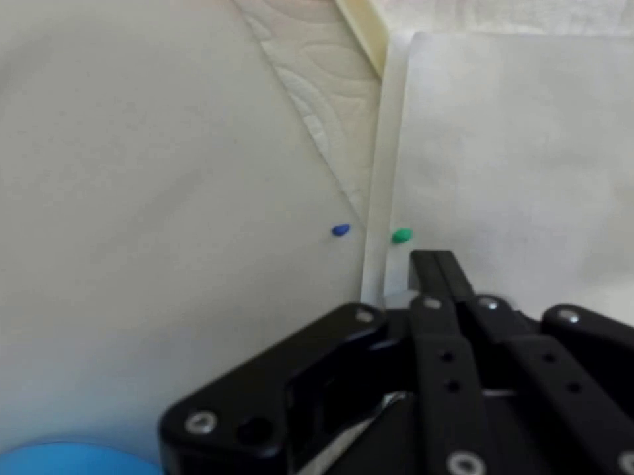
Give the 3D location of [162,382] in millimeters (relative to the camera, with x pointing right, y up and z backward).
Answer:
(-71, -68, -229)

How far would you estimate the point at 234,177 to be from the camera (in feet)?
0.586

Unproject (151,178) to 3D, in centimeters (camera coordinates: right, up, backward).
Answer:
(-6.0, 2.1, -17.9)

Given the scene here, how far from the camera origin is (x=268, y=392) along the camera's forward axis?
9.6 cm

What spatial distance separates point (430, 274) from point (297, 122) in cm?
6.9

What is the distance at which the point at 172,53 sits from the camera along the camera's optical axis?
158mm

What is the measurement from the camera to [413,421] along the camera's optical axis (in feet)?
0.270

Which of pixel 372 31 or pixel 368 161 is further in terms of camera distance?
pixel 368 161

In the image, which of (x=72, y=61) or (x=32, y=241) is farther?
(x=32, y=241)

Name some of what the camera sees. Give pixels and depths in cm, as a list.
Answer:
- flat white paper sheet (550, 158): 17.2 cm

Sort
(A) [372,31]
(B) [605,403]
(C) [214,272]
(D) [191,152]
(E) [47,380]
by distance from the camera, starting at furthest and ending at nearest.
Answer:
(E) [47,380] → (C) [214,272] → (D) [191,152] → (A) [372,31] → (B) [605,403]

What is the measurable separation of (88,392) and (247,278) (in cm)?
10.1

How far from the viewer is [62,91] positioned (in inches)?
6.47

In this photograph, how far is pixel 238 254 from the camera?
0.194 meters

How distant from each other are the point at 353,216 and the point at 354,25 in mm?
68

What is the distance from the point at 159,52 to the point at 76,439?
7.63 inches

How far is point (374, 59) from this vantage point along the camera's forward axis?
0.517 ft

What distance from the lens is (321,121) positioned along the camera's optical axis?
16.8cm
